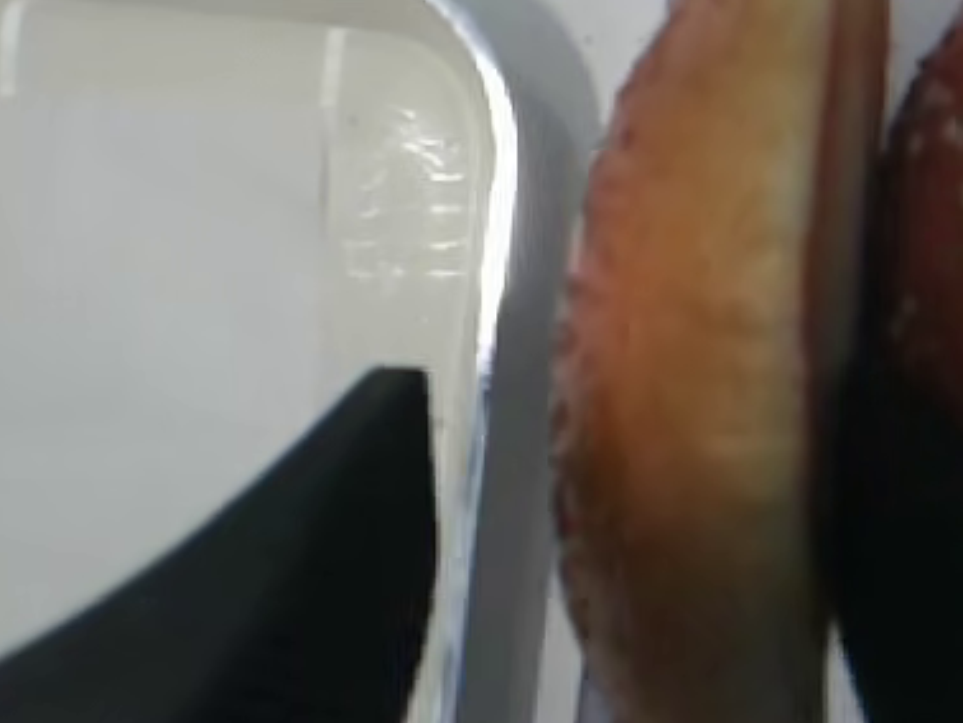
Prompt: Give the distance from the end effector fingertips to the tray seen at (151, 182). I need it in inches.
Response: About 4.6 in

